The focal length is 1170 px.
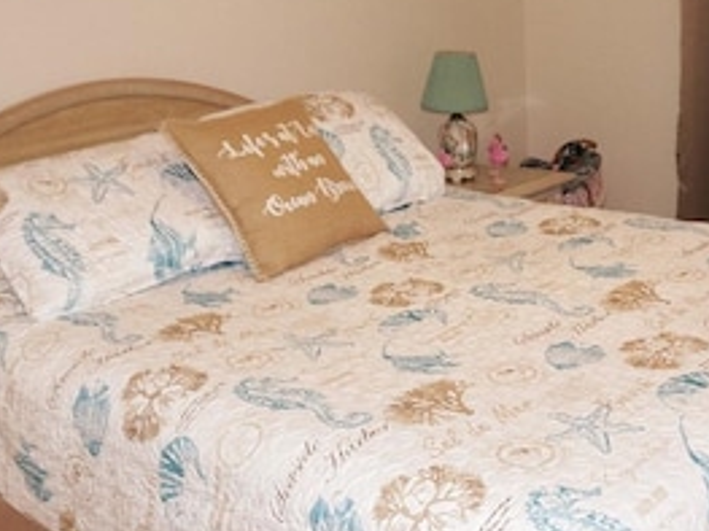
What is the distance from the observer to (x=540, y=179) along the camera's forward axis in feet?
12.5

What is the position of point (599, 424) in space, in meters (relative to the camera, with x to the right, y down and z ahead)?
(0.37, 0.24, 1.75)

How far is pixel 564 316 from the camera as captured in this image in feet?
7.36

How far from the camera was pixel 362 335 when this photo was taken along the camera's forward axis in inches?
87.3

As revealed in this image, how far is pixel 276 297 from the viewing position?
8.11ft

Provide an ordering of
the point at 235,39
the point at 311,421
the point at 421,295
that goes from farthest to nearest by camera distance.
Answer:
the point at 235,39 > the point at 421,295 > the point at 311,421

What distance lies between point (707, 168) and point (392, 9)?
3.94 feet

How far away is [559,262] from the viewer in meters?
2.60

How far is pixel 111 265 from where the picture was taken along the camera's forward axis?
252 cm

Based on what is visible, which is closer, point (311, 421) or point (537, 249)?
point (311, 421)

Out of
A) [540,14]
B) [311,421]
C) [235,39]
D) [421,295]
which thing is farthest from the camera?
[540,14]

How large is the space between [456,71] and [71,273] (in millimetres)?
1667

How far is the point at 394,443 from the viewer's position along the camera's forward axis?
5.71ft

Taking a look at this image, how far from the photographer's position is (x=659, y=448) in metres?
1.66

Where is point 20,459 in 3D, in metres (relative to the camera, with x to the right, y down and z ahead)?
(-0.61, 0.36, 2.26)

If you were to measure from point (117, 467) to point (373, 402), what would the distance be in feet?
1.51

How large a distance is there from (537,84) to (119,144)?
6.66ft

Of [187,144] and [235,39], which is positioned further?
[235,39]

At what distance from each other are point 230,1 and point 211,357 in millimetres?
1568

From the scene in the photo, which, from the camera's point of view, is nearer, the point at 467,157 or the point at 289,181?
the point at 289,181

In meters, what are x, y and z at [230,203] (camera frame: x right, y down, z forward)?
(-0.27, -0.14, 2.65)

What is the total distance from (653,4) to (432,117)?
2.86ft

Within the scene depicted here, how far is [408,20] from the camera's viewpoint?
12.9 feet
